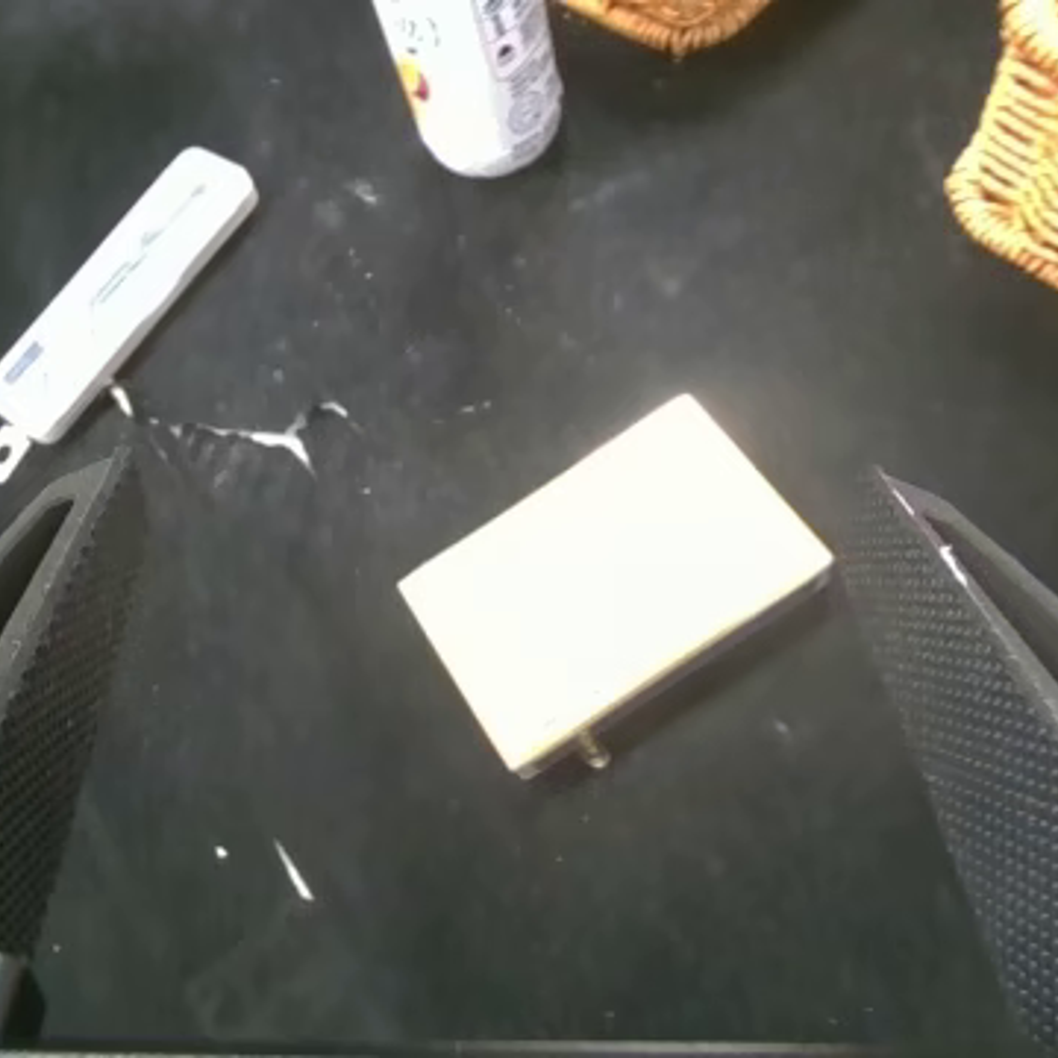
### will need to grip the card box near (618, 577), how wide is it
I'd estimate 2.5 inches.

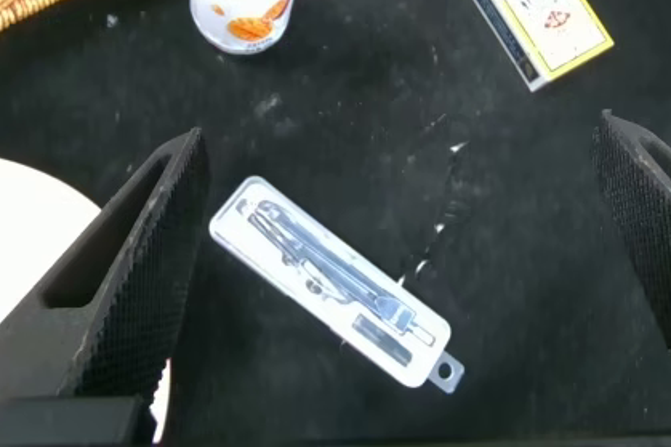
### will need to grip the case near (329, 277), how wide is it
I'd estimate 1.4 inches.

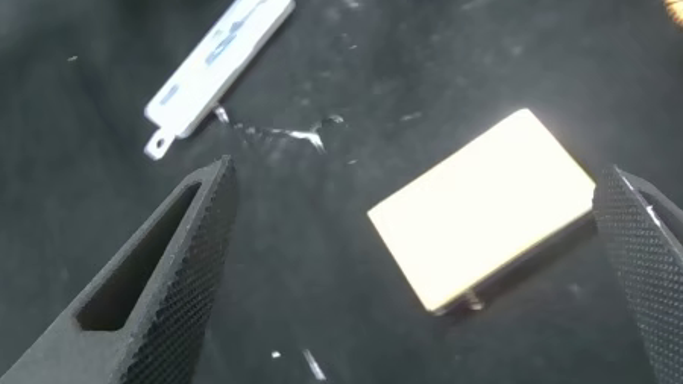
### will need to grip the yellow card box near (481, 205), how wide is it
I'd estimate 2.4 inches.

